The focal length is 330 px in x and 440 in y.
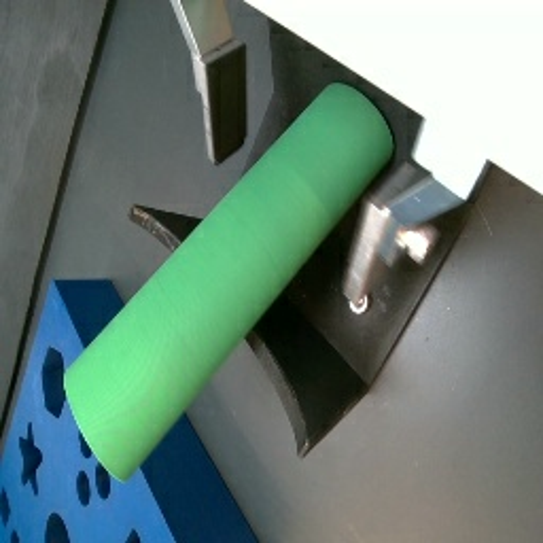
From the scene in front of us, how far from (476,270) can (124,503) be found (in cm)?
22.4

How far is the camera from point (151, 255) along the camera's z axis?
0.898 feet

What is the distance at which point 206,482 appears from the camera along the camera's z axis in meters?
0.220

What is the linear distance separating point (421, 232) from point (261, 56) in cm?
15.3

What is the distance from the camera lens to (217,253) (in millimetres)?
128

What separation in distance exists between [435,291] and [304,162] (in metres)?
0.079

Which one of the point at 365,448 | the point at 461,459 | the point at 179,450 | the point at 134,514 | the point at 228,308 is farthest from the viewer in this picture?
the point at 179,450

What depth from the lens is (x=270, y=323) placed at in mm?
158

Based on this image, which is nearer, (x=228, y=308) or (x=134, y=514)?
(x=228, y=308)

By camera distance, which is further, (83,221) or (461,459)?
(83,221)

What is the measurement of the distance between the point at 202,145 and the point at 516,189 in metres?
0.190

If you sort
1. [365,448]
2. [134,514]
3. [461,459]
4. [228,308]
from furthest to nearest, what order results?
[134,514] → [365,448] → [461,459] → [228,308]

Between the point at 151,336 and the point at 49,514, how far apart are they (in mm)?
233

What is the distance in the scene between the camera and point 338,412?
136mm

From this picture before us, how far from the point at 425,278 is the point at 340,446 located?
83mm

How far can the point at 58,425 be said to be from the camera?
0.258 m

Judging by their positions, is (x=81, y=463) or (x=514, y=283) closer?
(x=514, y=283)

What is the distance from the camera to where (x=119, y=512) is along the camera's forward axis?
212 mm

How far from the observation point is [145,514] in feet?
0.650

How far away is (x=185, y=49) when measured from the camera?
25.5 centimetres

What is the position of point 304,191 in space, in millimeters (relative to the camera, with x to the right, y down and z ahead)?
(16, -25, 135)

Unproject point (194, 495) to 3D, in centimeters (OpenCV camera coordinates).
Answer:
(-4.5, 10.5, 20.9)

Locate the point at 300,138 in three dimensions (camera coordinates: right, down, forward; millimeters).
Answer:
(15, -44, 144)
